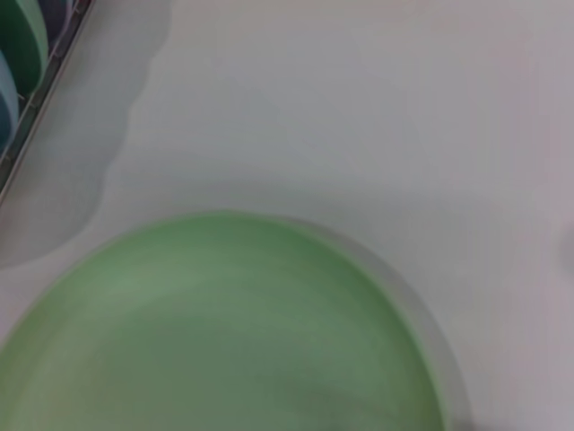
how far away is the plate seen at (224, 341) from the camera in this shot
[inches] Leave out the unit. 10.2
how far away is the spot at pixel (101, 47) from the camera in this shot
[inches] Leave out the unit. 13.7
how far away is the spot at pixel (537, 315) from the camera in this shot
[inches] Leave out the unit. 9.2
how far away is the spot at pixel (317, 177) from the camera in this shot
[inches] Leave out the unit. 11.0
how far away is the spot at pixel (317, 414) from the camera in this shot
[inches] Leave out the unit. 9.5
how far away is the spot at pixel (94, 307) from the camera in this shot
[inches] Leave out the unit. 10.6
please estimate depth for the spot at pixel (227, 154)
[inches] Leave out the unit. 11.7
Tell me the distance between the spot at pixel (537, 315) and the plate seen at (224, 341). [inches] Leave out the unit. 5.5
